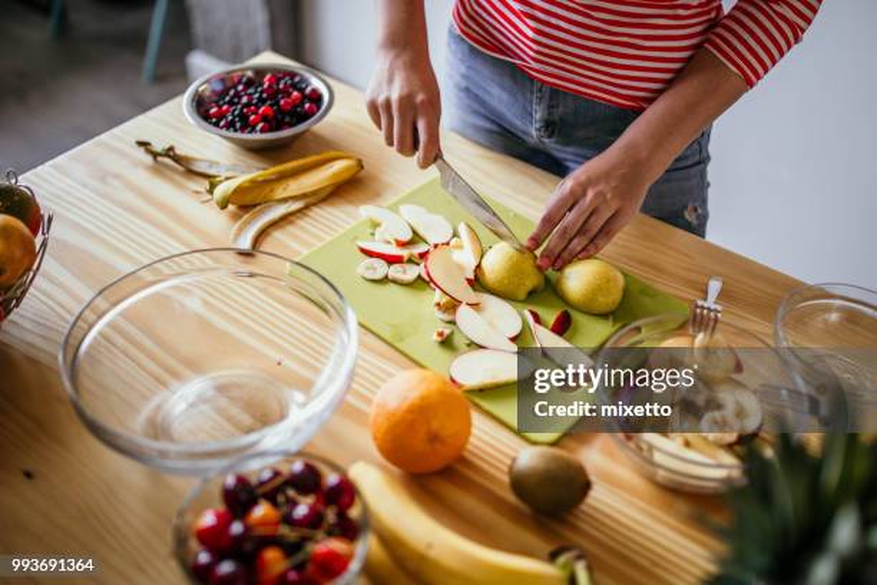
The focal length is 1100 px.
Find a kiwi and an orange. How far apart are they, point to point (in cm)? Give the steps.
Kiwi: at (548, 479), depth: about 80.6 cm
Orange: at (420, 422), depth: about 82.1 cm
Offset in the image plane: about 10.2 cm
Depth offset = 82.1 - 80.6 = 1.5 cm
Straight-line distance = sqrt(offset in the image plane^2 + depth offset^2) = sqrt(10.2^2 + 1.5^2) = 10.3 cm
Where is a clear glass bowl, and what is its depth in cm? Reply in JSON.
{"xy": [209, 359], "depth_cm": 91.6}
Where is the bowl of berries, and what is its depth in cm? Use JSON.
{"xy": [258, 103], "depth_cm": 112.6}
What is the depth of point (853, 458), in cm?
68.9
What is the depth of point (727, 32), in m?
1.01
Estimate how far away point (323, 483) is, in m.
0.76
